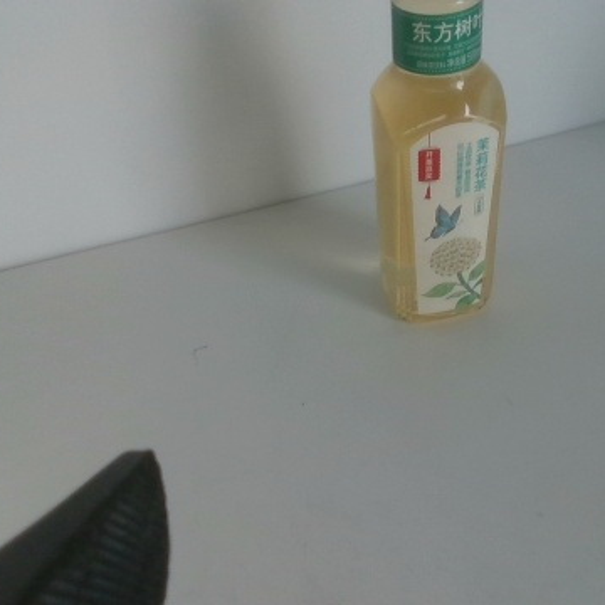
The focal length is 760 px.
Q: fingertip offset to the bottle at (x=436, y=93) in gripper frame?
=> Right 0.022 meters; up 0.033 meters; forward 0.241 meters
